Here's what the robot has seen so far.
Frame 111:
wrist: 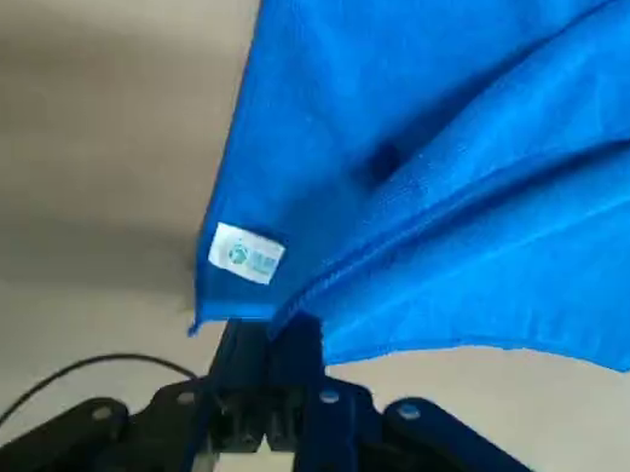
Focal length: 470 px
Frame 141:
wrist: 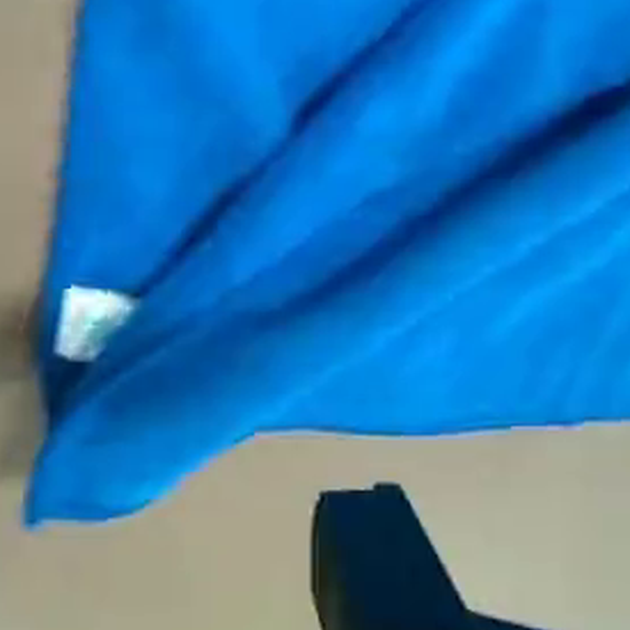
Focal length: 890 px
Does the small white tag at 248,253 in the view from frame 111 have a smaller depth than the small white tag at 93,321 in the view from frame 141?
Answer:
Yes.
